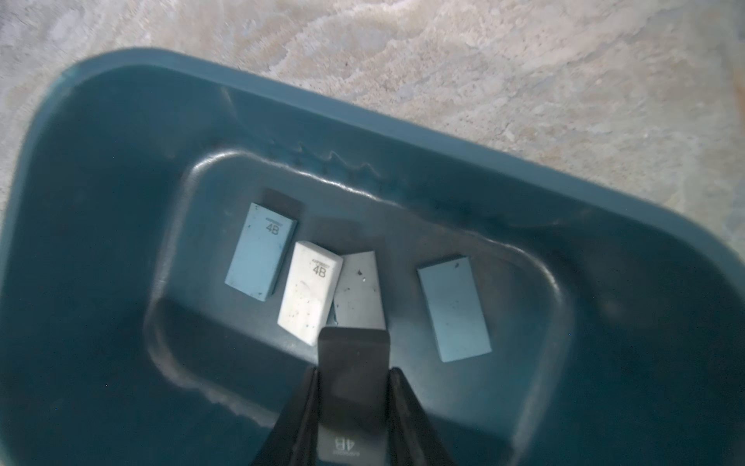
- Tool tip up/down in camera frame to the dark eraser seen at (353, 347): up
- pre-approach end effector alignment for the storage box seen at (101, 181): left by 11.2 cm, up by 5.6 cm
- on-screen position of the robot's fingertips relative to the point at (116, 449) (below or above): above
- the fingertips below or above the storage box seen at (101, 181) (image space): below
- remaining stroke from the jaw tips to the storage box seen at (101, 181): 4.8 cm
